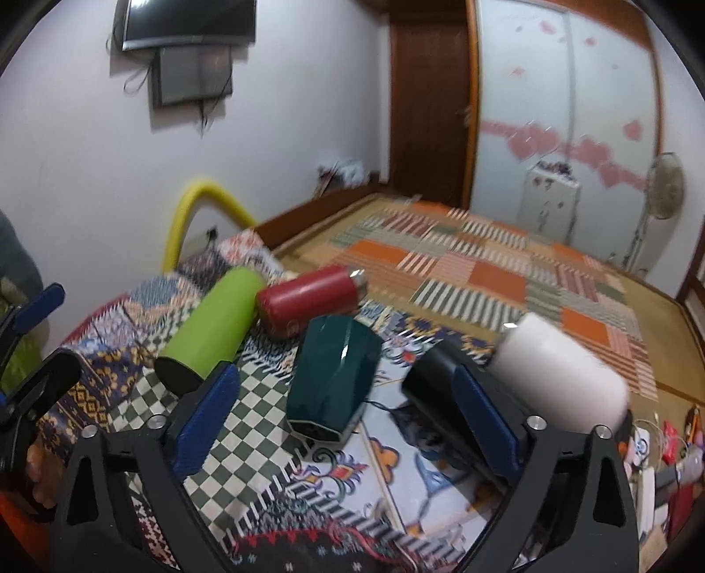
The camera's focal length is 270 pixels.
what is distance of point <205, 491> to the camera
Around 15.1 centimeters

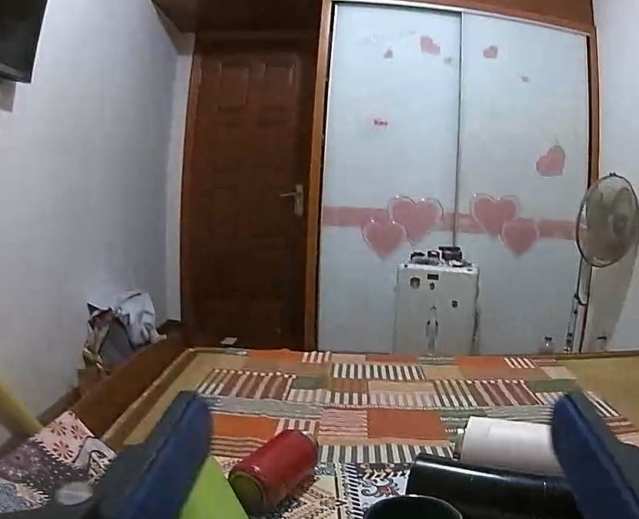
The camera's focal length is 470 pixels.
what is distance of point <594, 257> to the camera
Around 184.1 centimeters

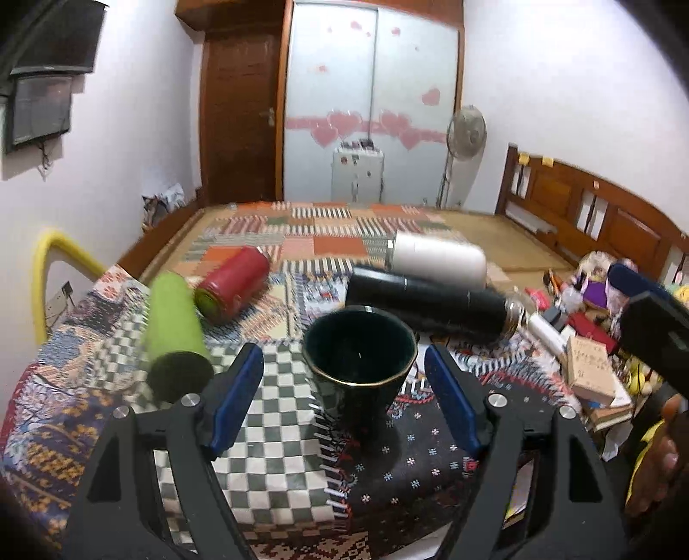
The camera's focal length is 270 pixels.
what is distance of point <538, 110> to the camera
Around 105.5 centimeters

